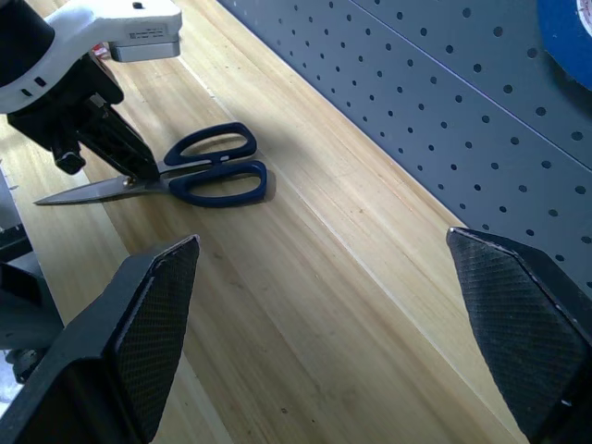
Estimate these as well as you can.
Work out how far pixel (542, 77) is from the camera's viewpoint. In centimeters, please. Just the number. 20.6
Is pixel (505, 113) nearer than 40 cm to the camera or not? yes
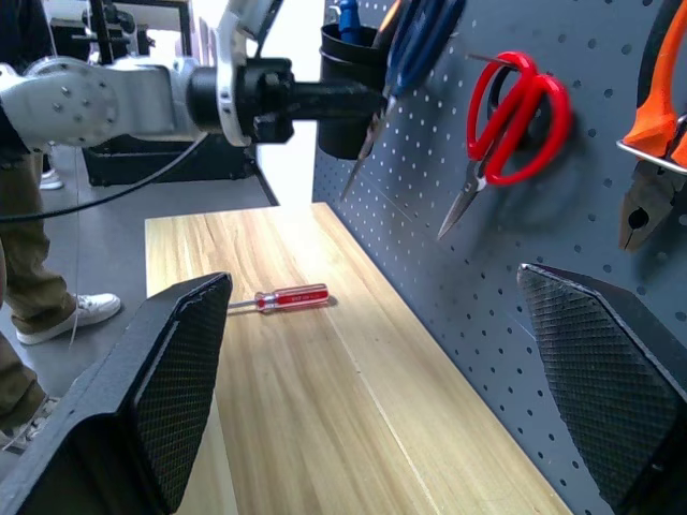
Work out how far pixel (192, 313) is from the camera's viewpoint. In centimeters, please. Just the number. 7.7
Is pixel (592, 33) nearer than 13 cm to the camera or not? no
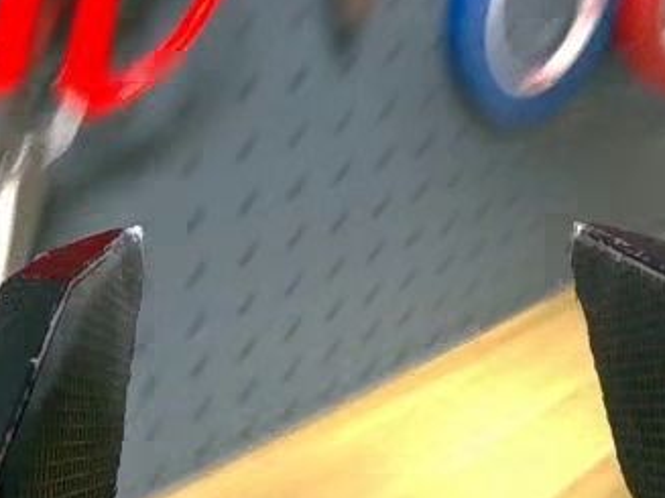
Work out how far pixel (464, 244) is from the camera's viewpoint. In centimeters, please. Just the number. 42.5
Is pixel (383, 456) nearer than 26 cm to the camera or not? no
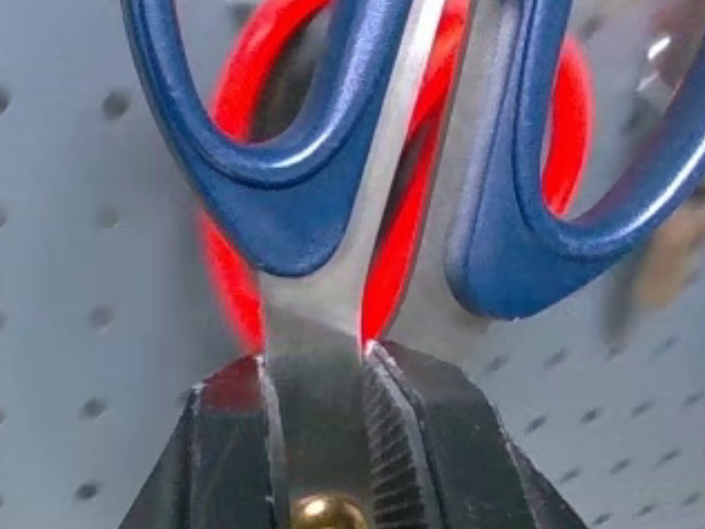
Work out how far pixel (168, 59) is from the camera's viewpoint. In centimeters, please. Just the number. 8.5
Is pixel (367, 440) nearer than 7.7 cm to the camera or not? no
